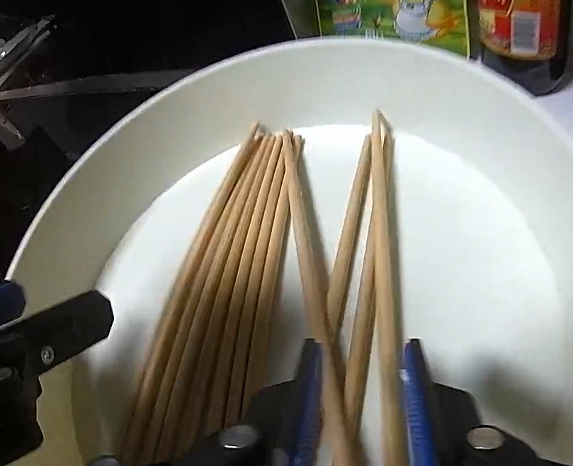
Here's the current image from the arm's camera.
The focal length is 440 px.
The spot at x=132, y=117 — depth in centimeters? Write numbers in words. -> twenty-five centimetres
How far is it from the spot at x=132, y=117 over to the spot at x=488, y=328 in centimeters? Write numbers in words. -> twenty-three centimetres
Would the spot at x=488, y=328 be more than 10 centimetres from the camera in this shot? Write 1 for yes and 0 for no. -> 1
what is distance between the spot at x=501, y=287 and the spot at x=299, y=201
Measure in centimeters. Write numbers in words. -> eleven centimetres
